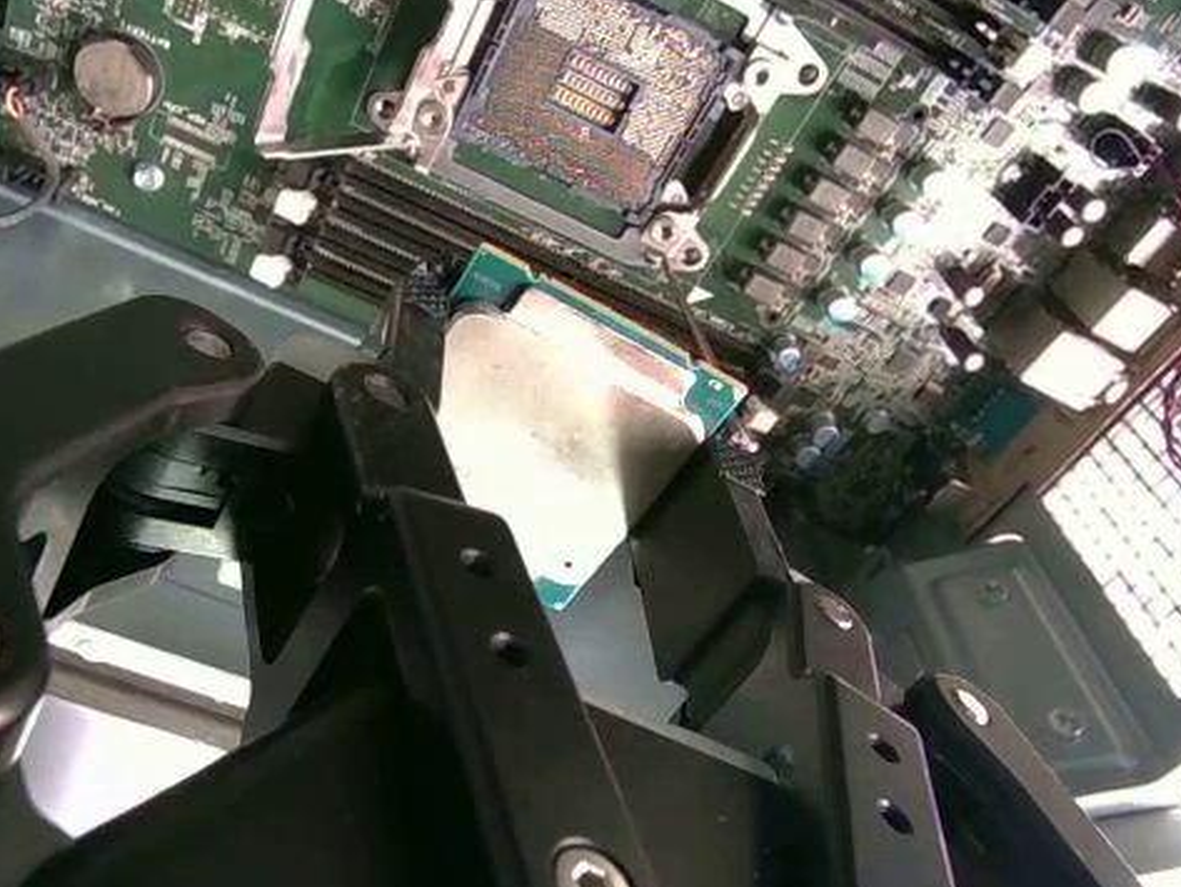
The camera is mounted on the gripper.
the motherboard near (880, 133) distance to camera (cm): 25.4
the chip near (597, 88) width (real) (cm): 5.8
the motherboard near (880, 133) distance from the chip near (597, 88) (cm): 7.4
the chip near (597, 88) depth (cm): 25.3
